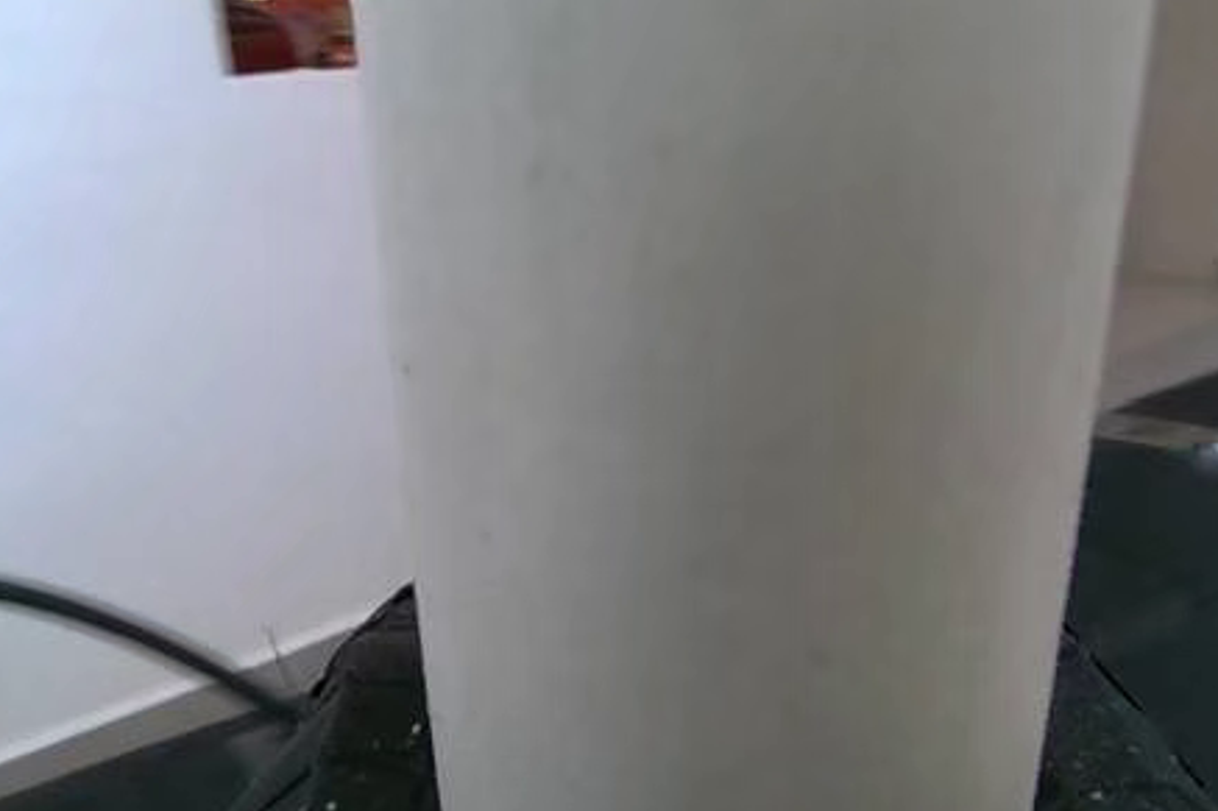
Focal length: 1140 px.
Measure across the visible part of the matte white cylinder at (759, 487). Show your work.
Real size ≈ 3.3 cm
Edges: (411, 487), (1077, 487)
Size in pixels = 1077 - 411 = 666 px
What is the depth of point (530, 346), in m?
0.052
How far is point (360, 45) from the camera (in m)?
0.056
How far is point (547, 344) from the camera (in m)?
0.051
